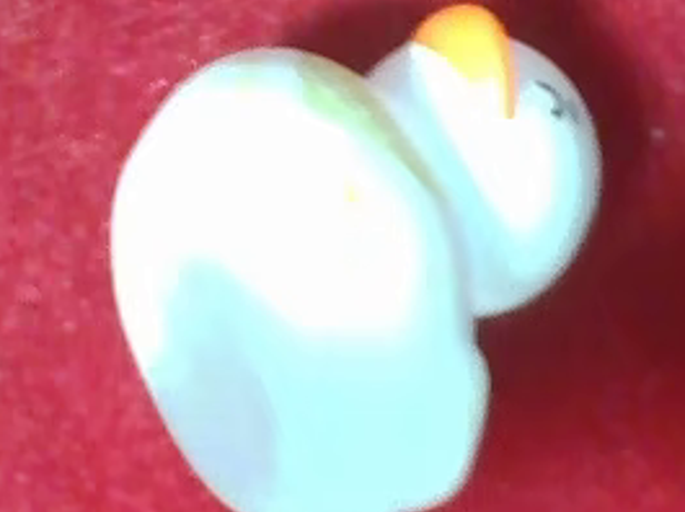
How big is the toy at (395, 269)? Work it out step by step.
Real size ≈ 4.5 cm
Edge pixels: (125, 327), (585, 229)
Apparent size = √((585 − 125)² + (327 − 229)²) = 470 px
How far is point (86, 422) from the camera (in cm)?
17.9
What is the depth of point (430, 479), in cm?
14.1
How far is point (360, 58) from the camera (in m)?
0.16
